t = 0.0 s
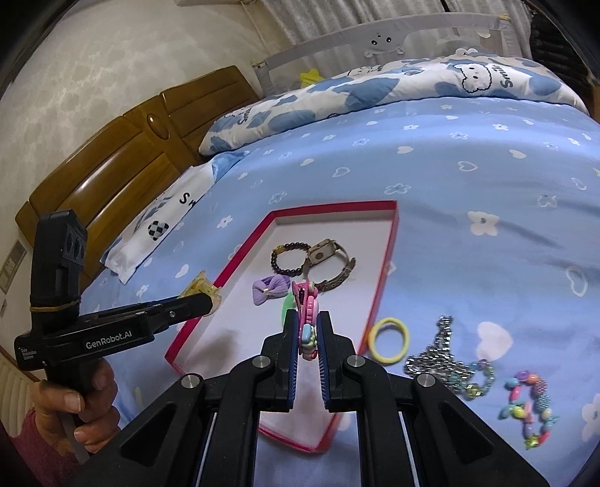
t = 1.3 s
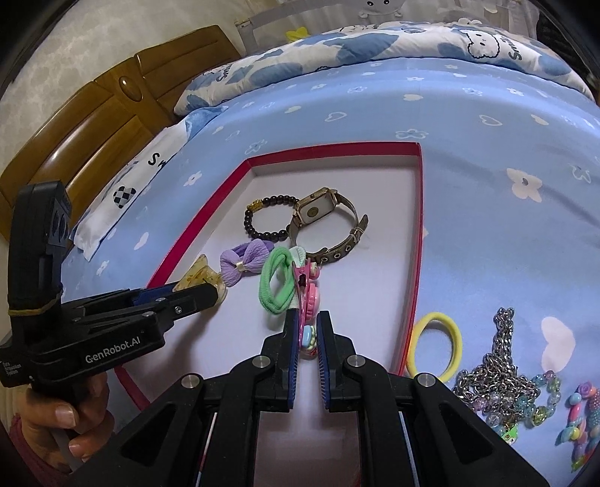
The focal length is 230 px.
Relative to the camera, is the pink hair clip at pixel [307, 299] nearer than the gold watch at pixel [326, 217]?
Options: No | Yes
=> Yes
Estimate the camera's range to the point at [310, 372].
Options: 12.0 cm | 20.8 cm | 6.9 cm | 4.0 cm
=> 12.0 cm
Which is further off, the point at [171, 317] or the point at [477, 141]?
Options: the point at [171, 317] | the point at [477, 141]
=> the point at [477, 141]
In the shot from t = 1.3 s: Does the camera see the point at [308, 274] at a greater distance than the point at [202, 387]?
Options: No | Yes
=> Yes
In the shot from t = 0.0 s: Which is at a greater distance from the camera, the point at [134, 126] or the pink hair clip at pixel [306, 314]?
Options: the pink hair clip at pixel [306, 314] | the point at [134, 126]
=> the point at [134, 126]
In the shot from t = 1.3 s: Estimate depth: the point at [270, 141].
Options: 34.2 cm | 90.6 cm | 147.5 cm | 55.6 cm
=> 34.2 cm
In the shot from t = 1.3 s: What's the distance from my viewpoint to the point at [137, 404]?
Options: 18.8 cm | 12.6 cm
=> 12.6 cm
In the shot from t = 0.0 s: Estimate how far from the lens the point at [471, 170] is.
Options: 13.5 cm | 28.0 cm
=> 28.0 cm
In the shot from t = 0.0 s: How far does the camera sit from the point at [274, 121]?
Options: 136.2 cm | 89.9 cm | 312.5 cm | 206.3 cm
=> 89.9 cm
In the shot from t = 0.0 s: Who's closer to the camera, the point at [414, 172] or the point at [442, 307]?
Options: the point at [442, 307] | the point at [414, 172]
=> the point at [442, 307]
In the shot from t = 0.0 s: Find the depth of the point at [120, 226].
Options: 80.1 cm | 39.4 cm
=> 80.1 cm
